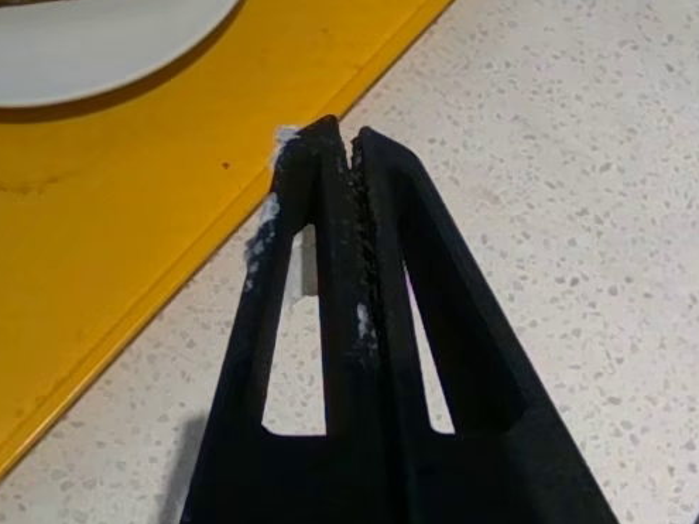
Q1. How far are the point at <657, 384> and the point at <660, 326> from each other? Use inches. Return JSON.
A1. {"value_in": 0.9}

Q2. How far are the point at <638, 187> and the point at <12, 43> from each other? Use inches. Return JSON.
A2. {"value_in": 10.8}

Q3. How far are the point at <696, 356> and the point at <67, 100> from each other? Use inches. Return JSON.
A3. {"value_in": 10.7}

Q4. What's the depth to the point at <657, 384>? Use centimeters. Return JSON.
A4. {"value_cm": 35.4}

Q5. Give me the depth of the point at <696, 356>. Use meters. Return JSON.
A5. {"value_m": 0.361}

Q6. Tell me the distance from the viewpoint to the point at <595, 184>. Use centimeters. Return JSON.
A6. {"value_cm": 39.0}

